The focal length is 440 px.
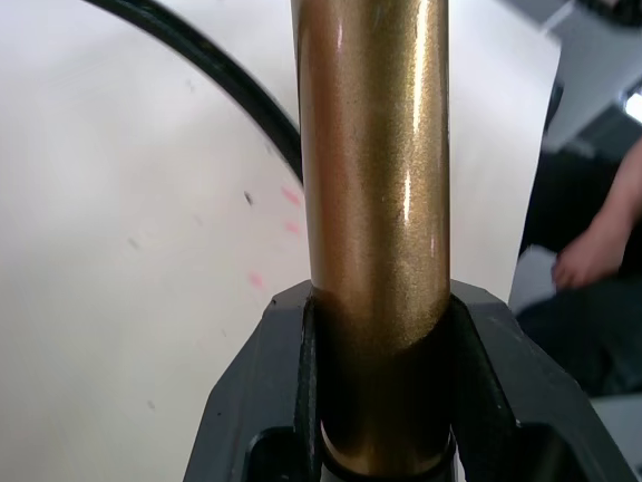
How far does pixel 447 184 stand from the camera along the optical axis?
7.9cm

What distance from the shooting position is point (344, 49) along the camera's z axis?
74 millimetres

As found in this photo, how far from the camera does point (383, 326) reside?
0.074m

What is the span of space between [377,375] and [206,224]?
0.137 metres

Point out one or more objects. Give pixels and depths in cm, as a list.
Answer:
- cylinder (371,204): 7.4 cm

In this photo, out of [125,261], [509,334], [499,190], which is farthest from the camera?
[499,190]

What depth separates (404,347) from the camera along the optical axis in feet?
0.245

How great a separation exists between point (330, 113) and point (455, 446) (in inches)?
2.56

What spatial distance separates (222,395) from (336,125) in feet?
0.152

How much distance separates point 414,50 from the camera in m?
0.073

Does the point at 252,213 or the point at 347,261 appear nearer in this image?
the point at 347,261

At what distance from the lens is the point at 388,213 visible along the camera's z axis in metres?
0.074

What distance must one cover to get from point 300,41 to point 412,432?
7.2cm

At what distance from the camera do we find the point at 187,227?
0.190 m

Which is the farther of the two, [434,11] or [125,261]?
[125,261]

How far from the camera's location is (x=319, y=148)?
0.255 feet

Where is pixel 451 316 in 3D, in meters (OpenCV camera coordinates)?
(0.024, 0.014, 0.079)

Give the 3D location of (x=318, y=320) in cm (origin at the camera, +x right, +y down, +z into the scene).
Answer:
(0.0, 1.5, 8.1)
